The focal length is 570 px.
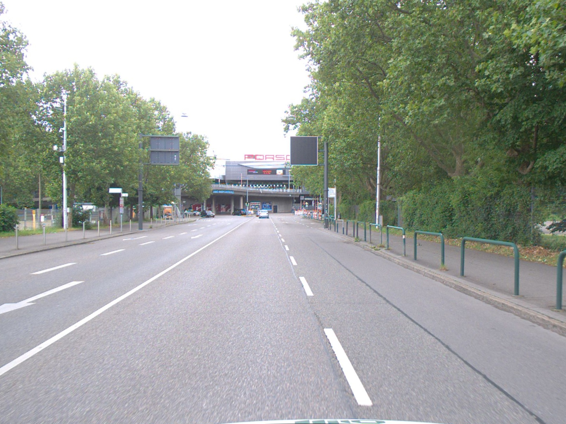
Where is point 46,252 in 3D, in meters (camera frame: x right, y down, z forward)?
(-9.48, 1.56, 23.41)

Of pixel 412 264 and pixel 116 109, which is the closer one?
pixel 412 264

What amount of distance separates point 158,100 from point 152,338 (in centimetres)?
6737

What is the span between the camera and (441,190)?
29.1m

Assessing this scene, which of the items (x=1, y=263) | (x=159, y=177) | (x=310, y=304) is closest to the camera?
(x=310, y=304)

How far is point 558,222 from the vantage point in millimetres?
20858

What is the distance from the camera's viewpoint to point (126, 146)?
136 ft

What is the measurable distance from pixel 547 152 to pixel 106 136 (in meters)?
34.4

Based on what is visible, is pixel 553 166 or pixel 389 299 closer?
pixel 389 299

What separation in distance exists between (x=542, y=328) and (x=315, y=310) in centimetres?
329

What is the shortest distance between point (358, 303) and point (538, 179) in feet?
35.3

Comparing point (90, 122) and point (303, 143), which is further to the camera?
point (303, 143)

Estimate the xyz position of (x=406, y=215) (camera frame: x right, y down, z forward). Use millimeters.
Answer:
(7778, 195, 35653)

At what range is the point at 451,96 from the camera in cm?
2028

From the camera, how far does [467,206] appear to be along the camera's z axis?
994 inches

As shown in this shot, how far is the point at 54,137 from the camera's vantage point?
51.6 meters

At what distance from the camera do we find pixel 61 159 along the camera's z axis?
41782 mm

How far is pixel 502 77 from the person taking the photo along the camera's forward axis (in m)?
15.1

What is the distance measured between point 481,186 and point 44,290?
1788cm

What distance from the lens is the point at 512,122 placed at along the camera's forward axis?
16.5m

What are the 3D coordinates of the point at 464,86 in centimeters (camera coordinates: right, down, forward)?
(586, -388, 1818)

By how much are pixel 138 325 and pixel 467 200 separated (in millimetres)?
20285

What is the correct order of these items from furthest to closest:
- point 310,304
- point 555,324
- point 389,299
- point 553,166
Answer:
point 553,166 > point 389,299 > point 310,304 > point 555,324
